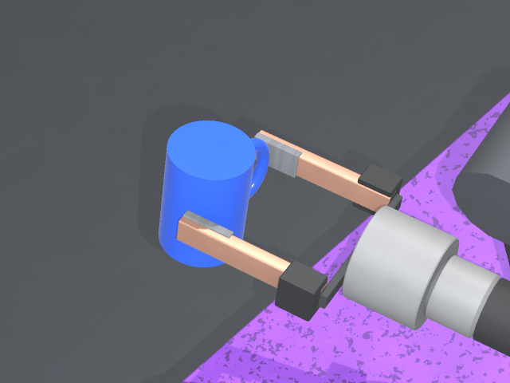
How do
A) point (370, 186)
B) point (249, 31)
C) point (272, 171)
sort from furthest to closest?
point (249, 31)
point (272, 171)
point (370, 186)

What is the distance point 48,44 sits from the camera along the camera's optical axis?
2450 millimetres

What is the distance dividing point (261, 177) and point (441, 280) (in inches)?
7.27

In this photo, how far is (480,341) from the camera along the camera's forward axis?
109.8cm

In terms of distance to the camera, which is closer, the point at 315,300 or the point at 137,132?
the point at 315,300

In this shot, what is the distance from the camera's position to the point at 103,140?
2315mm

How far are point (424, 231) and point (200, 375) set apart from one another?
267mm

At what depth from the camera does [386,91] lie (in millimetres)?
2302

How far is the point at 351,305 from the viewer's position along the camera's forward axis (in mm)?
1291

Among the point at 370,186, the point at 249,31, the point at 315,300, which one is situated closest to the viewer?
the point at 315,300

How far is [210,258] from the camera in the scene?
1.16 metres

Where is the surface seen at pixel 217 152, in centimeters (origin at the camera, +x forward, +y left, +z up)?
(112.5, 2.7, 2.9)

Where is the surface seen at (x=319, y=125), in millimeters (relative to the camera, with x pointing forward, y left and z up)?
(2279, -95, 98)

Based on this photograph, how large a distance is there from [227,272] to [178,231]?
1021mm

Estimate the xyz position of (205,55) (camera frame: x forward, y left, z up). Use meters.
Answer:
(2.392, 0.078, 0.212)

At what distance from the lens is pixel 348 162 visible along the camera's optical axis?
7.320 feet

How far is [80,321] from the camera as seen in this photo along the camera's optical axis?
2125 millimetres

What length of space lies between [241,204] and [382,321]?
0.21 metres

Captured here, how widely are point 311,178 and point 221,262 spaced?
9.7cm

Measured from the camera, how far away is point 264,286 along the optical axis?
2.12m

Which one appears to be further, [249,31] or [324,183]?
[249,31]

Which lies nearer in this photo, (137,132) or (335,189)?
(335,189)

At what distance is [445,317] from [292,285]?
113 millimetres
